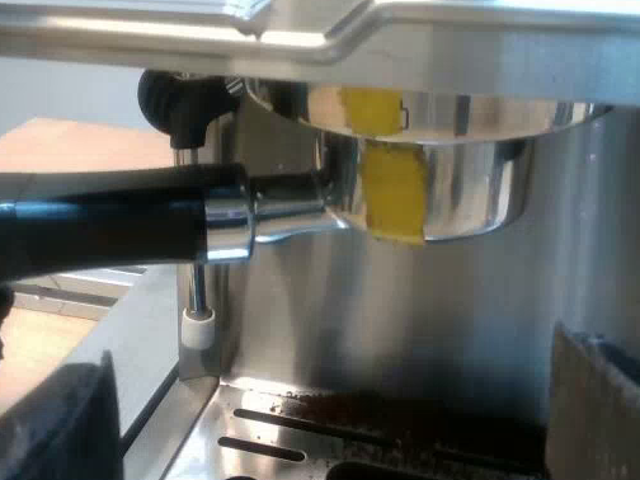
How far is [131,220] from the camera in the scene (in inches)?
7.69

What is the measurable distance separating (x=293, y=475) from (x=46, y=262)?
13.3cm

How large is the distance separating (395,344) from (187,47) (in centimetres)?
17.7

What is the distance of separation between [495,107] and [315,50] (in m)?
0.049

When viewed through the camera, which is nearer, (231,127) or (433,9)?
(433,9)

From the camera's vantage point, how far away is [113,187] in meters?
0.197

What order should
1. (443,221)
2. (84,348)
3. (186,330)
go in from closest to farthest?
(443,221) → (186,330) → (84,348)

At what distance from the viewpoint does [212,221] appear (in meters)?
0.201

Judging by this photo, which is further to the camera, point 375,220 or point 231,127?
point 231,127

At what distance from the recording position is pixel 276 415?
30.6 centimetres

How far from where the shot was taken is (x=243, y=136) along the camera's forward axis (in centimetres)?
27.1

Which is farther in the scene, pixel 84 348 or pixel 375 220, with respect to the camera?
pixel 84 348

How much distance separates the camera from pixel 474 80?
13.0 centimetres

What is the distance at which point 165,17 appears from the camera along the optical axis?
0.144 metres

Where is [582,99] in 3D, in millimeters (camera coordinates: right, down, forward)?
(42, -23, 127)

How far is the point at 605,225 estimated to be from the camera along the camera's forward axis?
0.831ft

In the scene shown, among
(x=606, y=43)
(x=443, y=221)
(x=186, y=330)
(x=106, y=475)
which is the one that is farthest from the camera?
(x=186, y=330)

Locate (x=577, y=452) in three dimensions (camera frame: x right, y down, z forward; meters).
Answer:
(0.033, 0.027, 0.100)

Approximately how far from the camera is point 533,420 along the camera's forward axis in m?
0.294

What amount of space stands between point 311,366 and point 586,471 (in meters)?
0.219

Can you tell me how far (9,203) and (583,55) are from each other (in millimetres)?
134

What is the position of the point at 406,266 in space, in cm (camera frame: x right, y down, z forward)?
(3.1, 0.9, 27.9)
